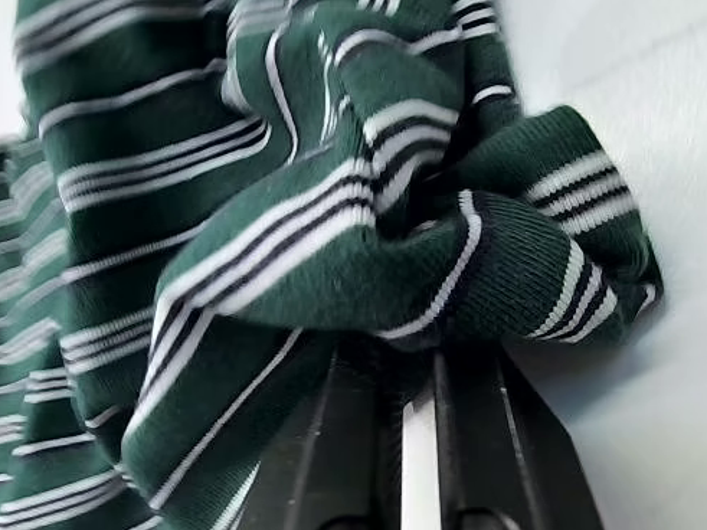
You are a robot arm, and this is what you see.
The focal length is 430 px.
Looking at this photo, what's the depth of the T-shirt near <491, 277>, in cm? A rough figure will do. Roughly 7 centimeters.
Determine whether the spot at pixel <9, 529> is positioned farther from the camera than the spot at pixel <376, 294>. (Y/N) Y.
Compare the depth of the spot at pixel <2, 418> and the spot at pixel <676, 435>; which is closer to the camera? The spot at pixel <676, 435>.
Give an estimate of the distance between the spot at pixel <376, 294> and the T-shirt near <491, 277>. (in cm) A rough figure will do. Roughly 2 centimeters.
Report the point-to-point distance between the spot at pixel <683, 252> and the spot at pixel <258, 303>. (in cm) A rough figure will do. Roughly 8 centimeters.
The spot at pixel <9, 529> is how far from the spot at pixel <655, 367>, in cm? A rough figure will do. Roughly 20 centimeters.
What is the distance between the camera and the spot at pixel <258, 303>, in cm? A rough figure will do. Roughly 7 centimeters.
